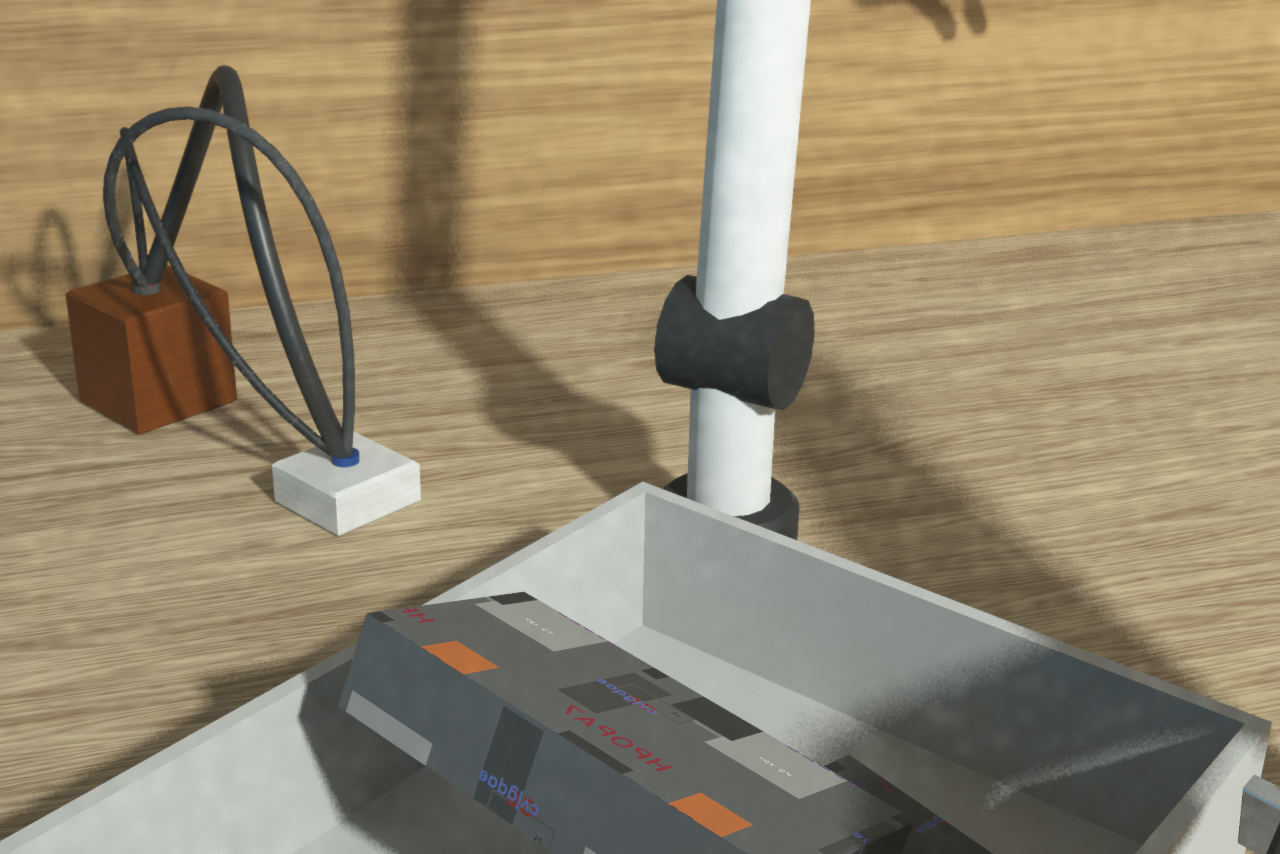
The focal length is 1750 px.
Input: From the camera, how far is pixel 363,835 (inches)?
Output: 27.4 in
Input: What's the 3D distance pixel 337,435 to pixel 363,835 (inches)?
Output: 11.3 in
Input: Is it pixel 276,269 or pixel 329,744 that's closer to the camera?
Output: Pixel 329,744
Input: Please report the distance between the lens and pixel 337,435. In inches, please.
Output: 36.6 in
